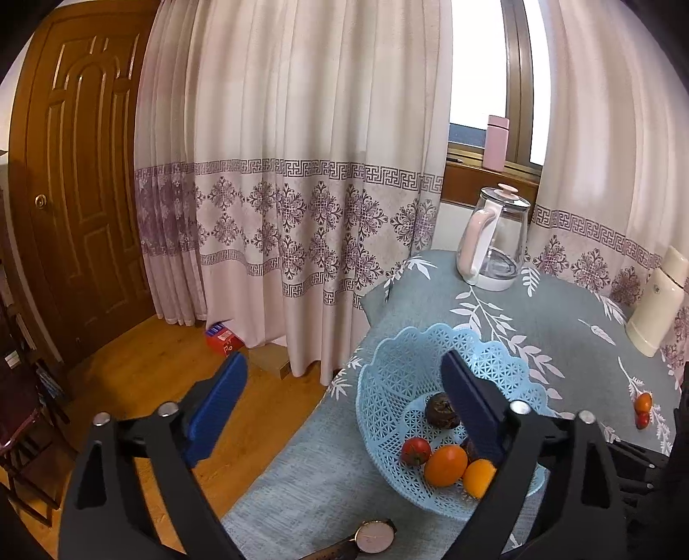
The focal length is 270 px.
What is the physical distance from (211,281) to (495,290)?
1116mm

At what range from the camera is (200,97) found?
2.475 feet

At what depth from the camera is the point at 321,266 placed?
85.3 centimetres

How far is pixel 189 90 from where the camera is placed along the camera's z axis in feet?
2.706

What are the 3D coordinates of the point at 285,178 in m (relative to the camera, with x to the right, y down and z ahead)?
(-0.164, -0.302, 0.721)

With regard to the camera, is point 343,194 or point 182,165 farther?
point 182,165

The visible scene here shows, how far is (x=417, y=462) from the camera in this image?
183mm

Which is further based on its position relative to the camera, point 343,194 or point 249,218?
point 249,218

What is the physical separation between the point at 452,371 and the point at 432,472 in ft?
0.470

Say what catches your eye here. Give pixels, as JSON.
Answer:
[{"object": "wristwatch", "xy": [370, 536]}, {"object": "cream flask", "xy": [657, 302]}, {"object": "small orange fruit", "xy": [643, 403]}]

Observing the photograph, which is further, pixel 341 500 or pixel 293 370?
pixel 293 370

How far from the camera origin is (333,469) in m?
0.195

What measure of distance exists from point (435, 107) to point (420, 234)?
0.360 metres

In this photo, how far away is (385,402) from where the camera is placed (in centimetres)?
23.9

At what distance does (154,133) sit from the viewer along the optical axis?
0.841m

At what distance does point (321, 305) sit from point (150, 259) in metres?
0.968

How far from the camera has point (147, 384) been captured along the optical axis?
3.179 feet

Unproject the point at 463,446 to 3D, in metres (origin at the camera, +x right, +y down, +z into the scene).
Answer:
(0.115, 0.154, 0.195)
